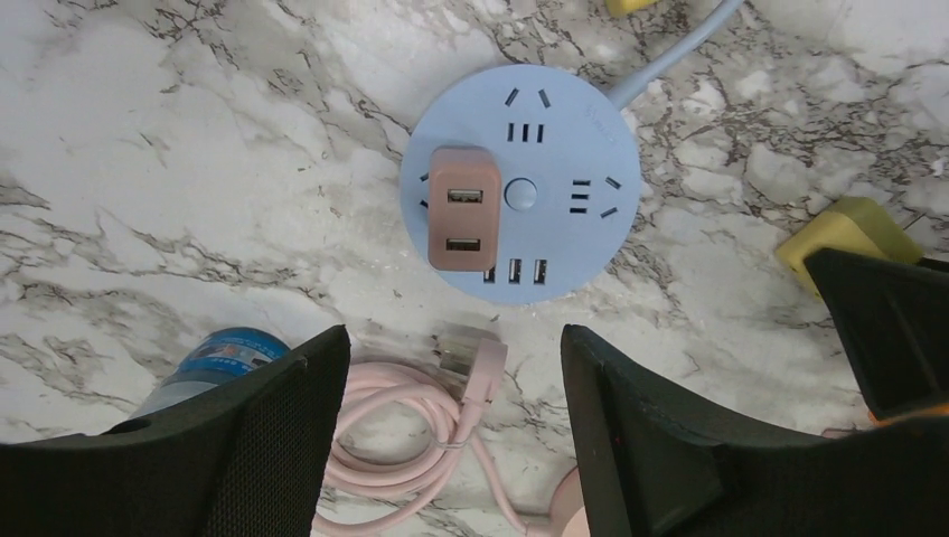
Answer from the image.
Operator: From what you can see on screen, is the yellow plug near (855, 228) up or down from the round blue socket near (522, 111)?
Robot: Down
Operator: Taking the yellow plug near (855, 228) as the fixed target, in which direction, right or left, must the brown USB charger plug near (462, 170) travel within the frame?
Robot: Right
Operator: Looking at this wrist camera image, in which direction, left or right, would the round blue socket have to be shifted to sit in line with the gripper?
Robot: Left
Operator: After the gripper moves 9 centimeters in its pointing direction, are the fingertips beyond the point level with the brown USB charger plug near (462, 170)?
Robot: Yes
